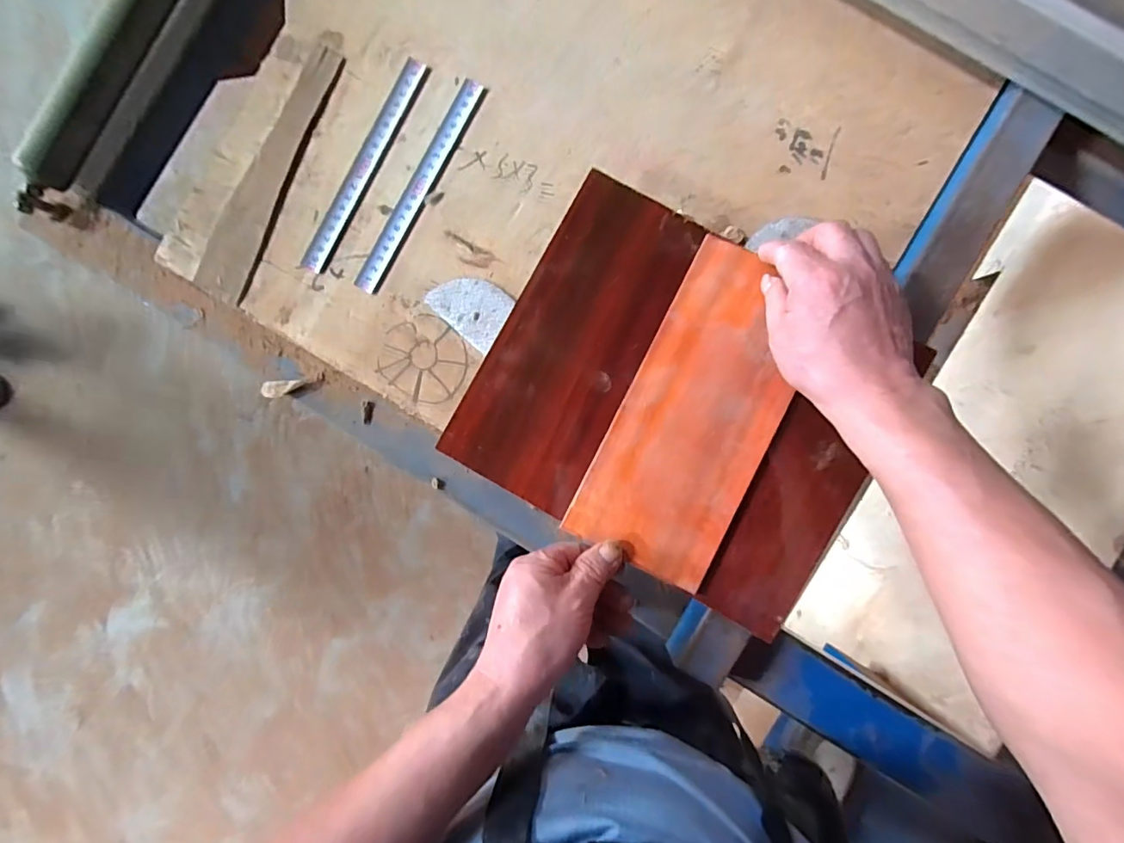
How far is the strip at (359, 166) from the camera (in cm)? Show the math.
Opposite edges: (420, 62), (310, 271)
True size: about 20.4 cm
Size in pixels = sqrt((420 - 310)^2 + (271 - 62)^2) = 236 px
Focal length: about 510 px
Depth = focal length * true size / size in pixels = 510 * 20.4 / 236 = 44.1 cm
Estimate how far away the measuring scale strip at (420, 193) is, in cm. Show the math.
Opposite edges: (477, 82), (363, 290)
True size: about 20.3 cm
Size in pixels = sqrt((477 - 363)^2 + (290 - 82)^2) = 237 px
Depth = focal length * true size / size in pixels = 510 * 20.3 / 237 = 43.7 cm
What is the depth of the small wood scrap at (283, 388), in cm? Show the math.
Opposite edges: (260, 389), (305, 385)
True size: about 4.1 cm
Size in pixels = sqrt((305 - 260)^2 + (389 - 385)^2) = 45 px
Depth = focal length * true size / size in pixels = 510 * 4.1 / 45 = 46.5 cm
